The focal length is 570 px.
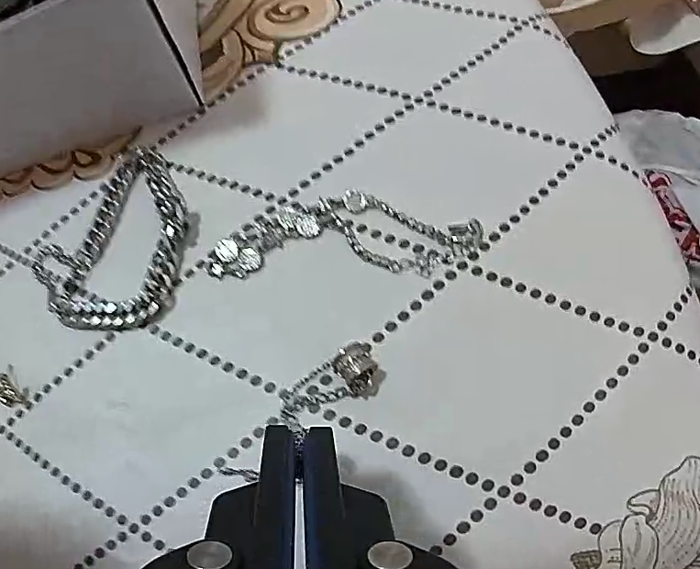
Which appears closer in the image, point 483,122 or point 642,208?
point 642,208

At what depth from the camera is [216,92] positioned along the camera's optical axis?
0.697ft

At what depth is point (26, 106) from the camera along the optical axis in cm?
18.0

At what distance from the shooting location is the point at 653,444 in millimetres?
139

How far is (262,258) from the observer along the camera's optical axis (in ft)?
0.58

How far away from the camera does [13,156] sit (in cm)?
20.0

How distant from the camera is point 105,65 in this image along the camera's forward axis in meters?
0.17

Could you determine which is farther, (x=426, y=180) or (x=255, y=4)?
(x=255, y=4)

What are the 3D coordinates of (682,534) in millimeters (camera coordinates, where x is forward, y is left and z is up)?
(126, -94, -68)

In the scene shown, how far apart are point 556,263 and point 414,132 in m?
0.07

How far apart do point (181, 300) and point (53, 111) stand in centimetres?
9.3

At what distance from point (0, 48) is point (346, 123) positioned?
0.13m

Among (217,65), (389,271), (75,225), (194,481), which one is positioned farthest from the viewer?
(217,65)

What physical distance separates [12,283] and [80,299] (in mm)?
35

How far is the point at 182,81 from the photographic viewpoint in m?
0.19

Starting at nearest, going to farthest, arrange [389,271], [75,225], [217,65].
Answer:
[389,271], [75,225], [217,65]

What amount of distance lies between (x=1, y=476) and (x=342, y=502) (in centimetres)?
13.3

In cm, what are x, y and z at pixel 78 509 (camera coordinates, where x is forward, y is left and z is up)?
(15.0, 8.2, -6.9)

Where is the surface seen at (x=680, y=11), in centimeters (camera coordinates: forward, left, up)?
(51.3, -38.5, 31.0)

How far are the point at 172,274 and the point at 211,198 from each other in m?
0.03

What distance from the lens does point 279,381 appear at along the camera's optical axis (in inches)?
6.33

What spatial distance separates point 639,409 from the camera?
5.65 inches

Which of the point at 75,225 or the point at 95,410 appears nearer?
the point at 95,410
